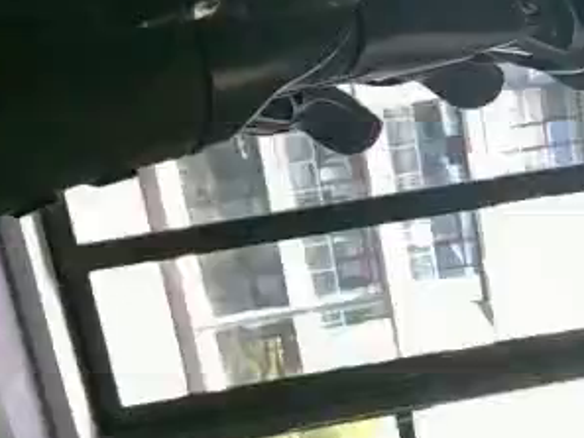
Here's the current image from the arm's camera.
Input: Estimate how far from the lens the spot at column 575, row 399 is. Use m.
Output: 2.60
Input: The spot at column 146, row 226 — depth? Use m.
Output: 2.93
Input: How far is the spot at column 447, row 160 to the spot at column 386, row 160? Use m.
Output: 0.20
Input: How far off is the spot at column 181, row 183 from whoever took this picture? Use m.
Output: 2.89
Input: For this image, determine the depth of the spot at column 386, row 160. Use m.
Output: 2.75
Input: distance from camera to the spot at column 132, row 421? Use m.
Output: 2.98
